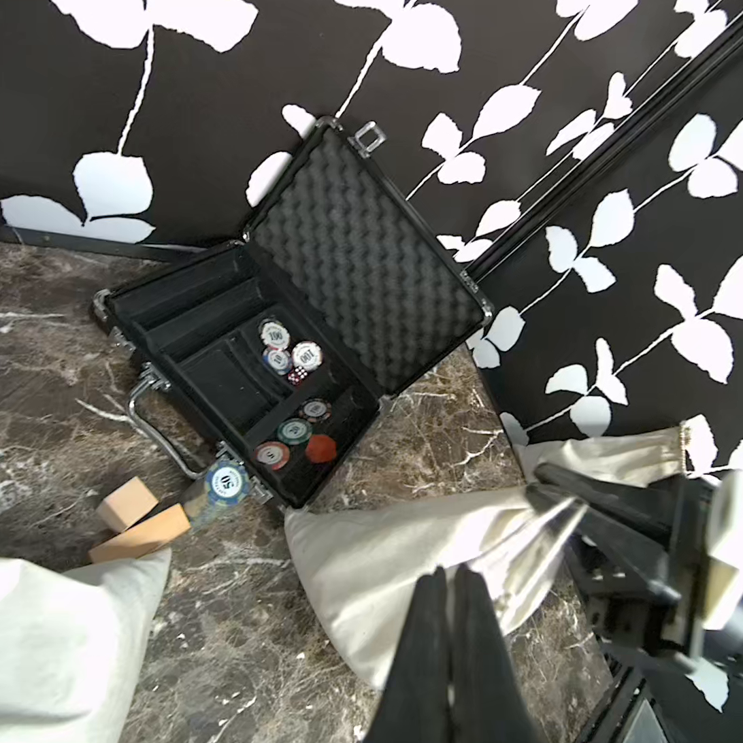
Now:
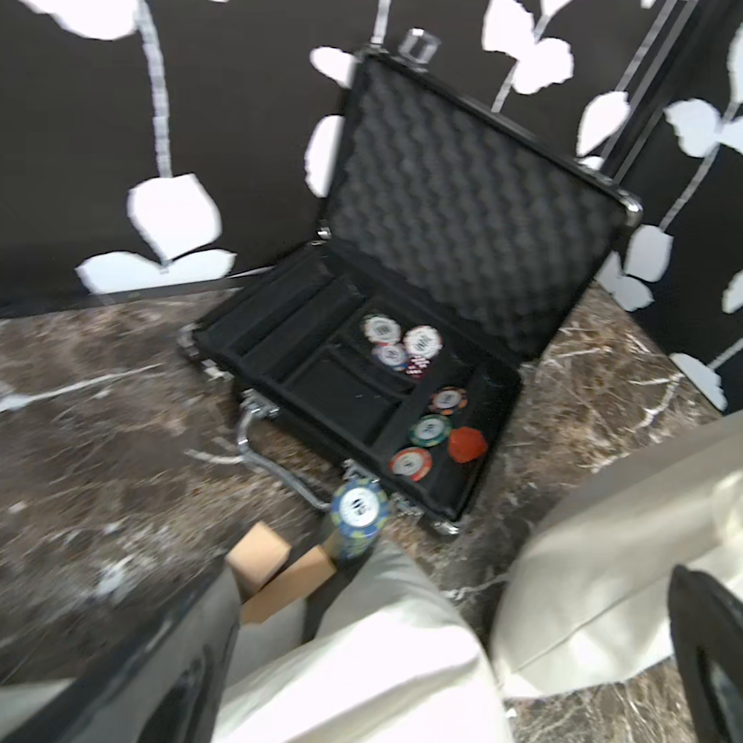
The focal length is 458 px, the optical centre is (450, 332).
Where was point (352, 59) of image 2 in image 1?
[313, 121]
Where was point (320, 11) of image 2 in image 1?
[299, 82]
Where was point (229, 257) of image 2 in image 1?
[149, 229]
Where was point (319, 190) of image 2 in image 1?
[253, 201]
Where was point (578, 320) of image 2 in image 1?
[438, 367]
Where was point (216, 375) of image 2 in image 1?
[122, 343]
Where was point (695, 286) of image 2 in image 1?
[530, 366]
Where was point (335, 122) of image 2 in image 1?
[285, 157]
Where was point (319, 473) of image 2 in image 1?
[192, 445]
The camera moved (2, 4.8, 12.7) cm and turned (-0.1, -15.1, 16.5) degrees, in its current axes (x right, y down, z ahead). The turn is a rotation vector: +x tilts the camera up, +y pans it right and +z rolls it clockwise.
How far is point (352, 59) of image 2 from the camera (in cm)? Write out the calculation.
Match in image 1: (313, 121)
Lens distortion: small, but non-square pixels can throw off triangulation
Depth by eye ≈ 44.7 cm
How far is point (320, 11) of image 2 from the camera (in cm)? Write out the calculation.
Match in image 1: (299, 82)
Lens distortion: small, but non-square pixels can throw off triangulation
Depth by eye ≈ 40.3 cm
